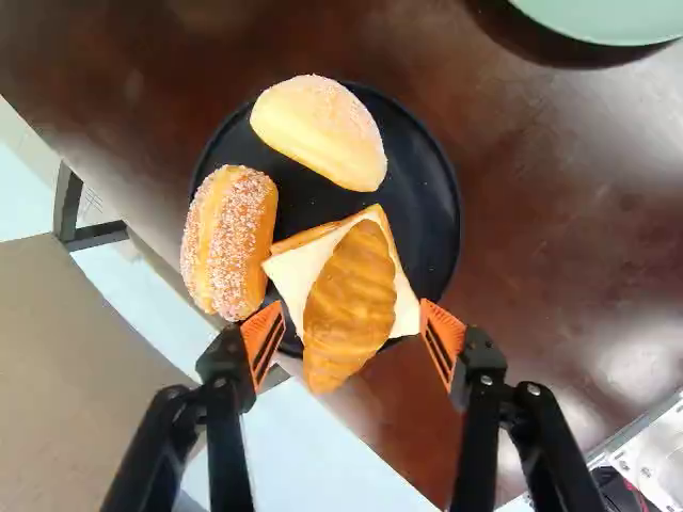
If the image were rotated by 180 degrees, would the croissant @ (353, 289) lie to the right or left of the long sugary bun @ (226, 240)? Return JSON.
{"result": "left"}
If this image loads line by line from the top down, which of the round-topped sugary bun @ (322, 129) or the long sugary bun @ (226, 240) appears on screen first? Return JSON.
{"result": "the round-topped sugary bun"}
